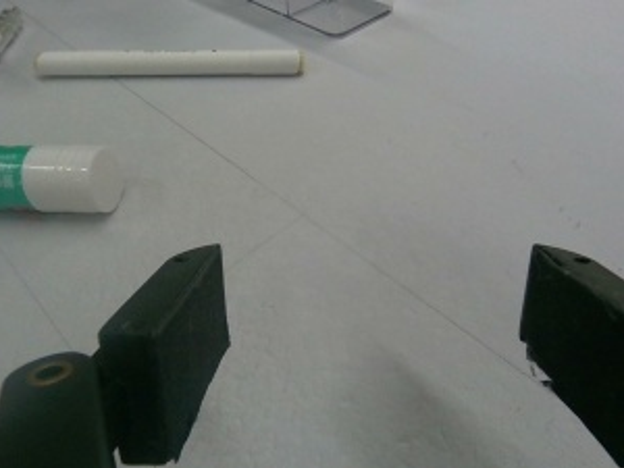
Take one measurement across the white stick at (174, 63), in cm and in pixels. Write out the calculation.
Real size ≈ 14.5 cm
Endpoints: (36, 63), (302, 63)
Size in the image = 302 − 36 = 266 px
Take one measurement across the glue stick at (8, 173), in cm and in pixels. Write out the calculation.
Real size ≈ 2.3 cm
Endpoints: (8, 146), (8, 209)
Size in the image = 209 − 146 = 63 px
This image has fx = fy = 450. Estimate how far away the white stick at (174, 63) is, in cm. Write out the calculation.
Distance from the camera = focal length × real size ÷ size in the image = 450 × 14.5 ÷ 266 = 24.5 cm
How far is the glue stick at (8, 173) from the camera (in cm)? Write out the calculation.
Distance from the camera = focal length × real size ÷ size in the image = 450 × 2.3 ÷ 63 = 16.4 cm
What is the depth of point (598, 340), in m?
0.077
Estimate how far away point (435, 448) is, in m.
0.123
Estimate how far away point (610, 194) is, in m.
0.187
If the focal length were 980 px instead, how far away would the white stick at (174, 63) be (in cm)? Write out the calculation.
Distance from the camera = focal length × real size ÷ size in the image = 980 × 14.5 ÷ 266 = 53.4 cm
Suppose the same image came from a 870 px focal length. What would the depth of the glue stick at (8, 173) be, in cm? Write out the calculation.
Distance from the camera = focal length × real size ÷ size in the image = 870 × 2.3 ÷ 63 = 31.8 cm
